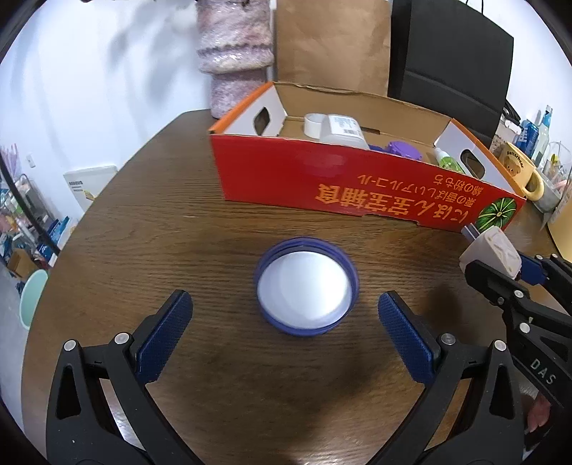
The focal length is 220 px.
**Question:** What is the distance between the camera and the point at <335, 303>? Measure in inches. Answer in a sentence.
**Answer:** The camera sees the point at <335, 303> at a depth of 5.3 inches.

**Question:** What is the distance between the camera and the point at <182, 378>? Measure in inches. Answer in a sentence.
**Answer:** The camera sees the point at <182, 378> at a depth of 3.9 inches.

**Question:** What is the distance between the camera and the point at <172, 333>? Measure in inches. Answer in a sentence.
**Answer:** The camera sees the point at <172, 333> at a depth of 3.1 inches.

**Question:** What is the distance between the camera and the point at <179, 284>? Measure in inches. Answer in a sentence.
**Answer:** The camera sees the point at <179, 284> at a depth of 5.7 inches.

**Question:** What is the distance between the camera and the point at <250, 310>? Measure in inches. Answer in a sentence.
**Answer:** The camera sees the point at <250, 310> at a depth of 5.3 inches.

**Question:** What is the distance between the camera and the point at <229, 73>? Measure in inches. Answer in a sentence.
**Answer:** The camera sees the point at <229, 73> at a depth of 11.1 inches.

